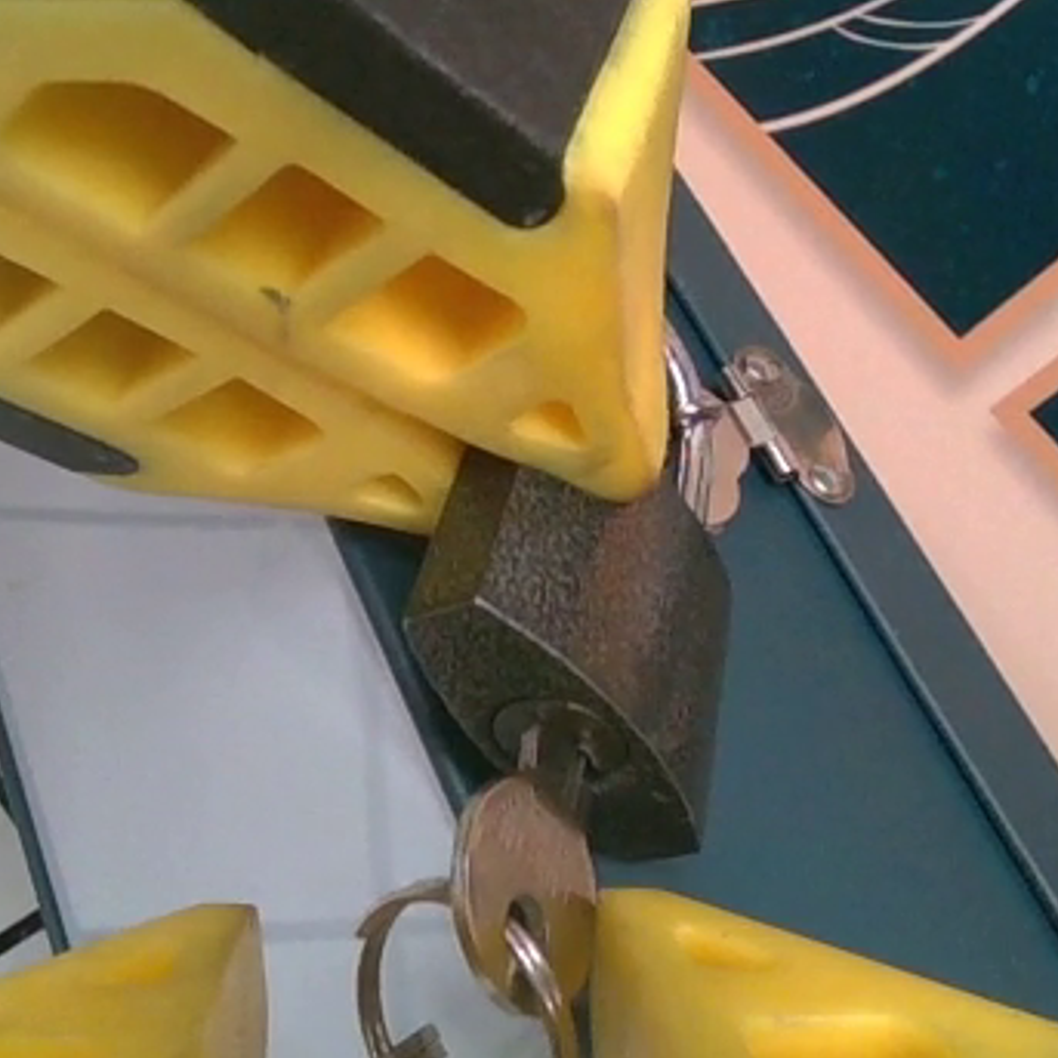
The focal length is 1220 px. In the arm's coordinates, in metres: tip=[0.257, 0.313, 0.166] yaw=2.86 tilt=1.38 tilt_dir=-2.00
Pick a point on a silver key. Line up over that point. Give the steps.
Silver key: at (513, 889)
Spot straight below the gripper: (421, 959)
Gap right in the picture ≈ 0.000 m
Gap up in the picture ≈ 0.000 m
Picture right, in the arm's axes = (cos(yaw), sin(yaw)) = (cos(2.86), sin(2.86)) = (-0.961, 0.278)
Picture up, in the arm's axes = (-sin(yaw), cos(yaw)) = (-0.278, -0.961)
Move = gap right × picture right + gap up × picture up = 0.000 × (-0.961, 0.278) + 0.000 × (-0.278, -0.961) = (0.000, 0.000) m
Target = tip + move = (0.257, 0.313) + (0.000, 0.000) = (0.257, 0.313) m
Length of the move = √(0.000² + 0.000²) = 0.000 m
Lined up to begin with (within 0.02 m)? 0.000 < 0.02, so yes
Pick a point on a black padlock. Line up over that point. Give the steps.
Black padlock: at (581, 640)
Spot straight below the gripper: (421, 959)
Gap right in the picture ≈ -0.002 m
Gap up in the picture ≈ 0.014 m
Picture right, in the arm's axes = (cos(yaw), sin(yaw)) = (cos(2.86), sin(2.86)) = (-0.961, 0.278)
Picture up, in the arm's axes = (-sin(yaw), cos(yaw)) = (-0.278, -0.961)
Move = gap right × picture right + gap up × picture up = -0.002 × (-0.961, 0.278) + 0.014 × (-0.278, -0.961) = (-0.002, -0.014) m
Target = tip + move = (0.257, 0.313) + (-0.002, -0.014) = (0.255, 0.299) m
Length of the move = √((-0.002)² + (-0.014)²) = 0.014 m
Lined up to begin with (within 0.02 m)? 0.014 < 0.02, so yes
